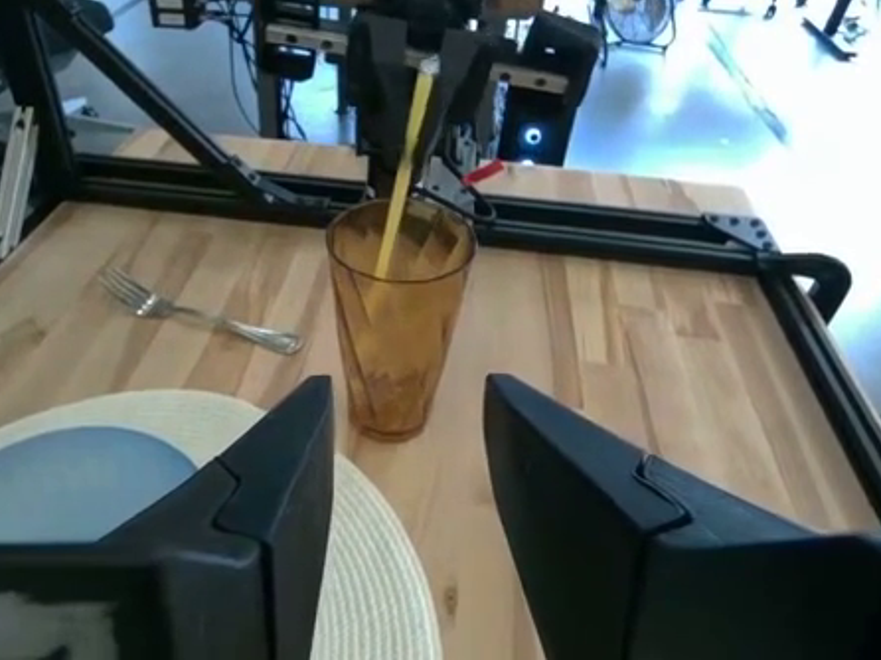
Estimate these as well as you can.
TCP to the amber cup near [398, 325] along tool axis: 25.6cm
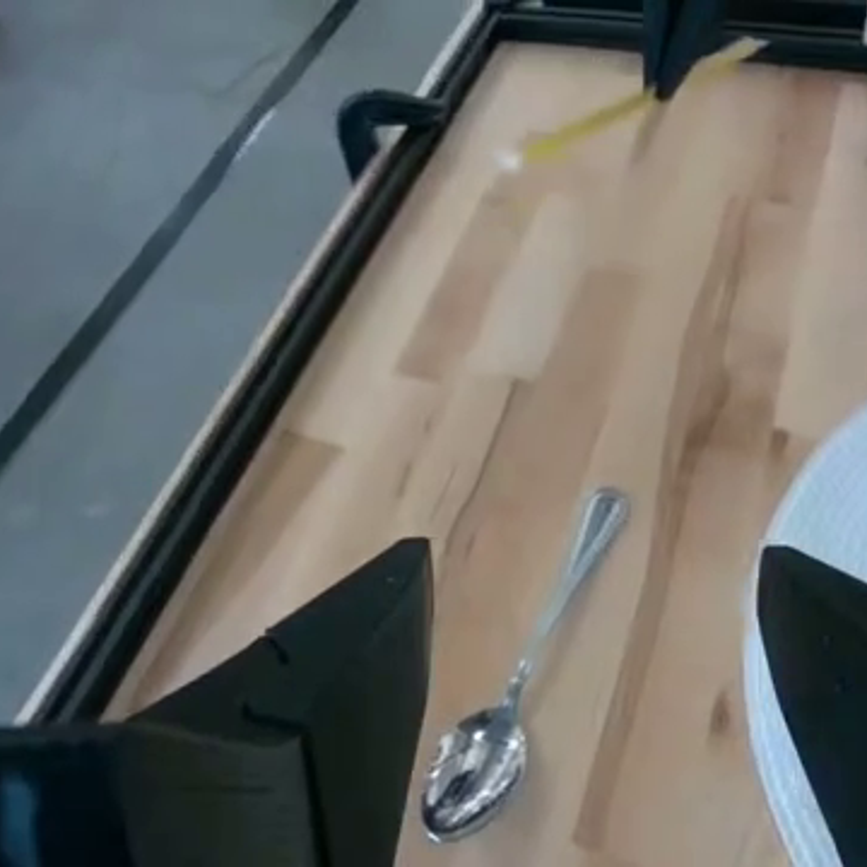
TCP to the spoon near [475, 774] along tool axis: 16.9cm
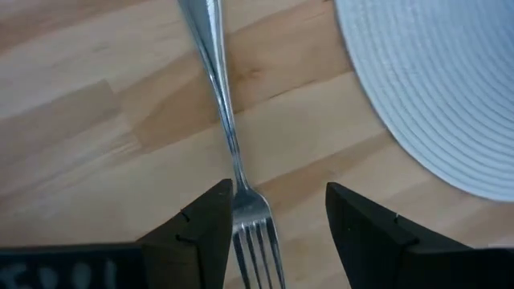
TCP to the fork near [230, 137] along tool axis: 4.5cm
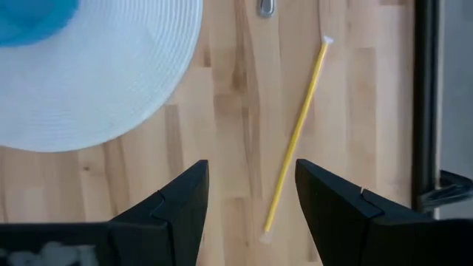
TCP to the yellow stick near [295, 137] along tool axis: 19.9cm
